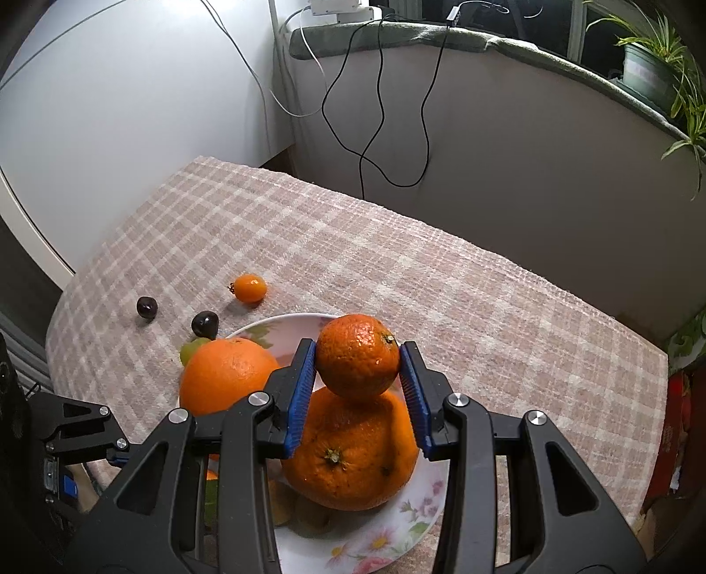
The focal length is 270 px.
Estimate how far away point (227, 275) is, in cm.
25.1
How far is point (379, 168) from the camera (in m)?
0.57
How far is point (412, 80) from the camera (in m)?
0.38
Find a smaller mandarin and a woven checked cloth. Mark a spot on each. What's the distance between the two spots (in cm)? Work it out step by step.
Smaller mandarin: at (358, 356), depth ≈ 10.4 cm
Woven checked cloth: at (397, 247), depth ≈ 25.7 cm
Gap in the image plane ≈ 7.2 cm
Depth gap = 25.7 - 10.4 = 15.3 cm
Total distance = √(gap in the image plane² + depth gap²) = √(7.2² + 15.3²) = 16.9 cm
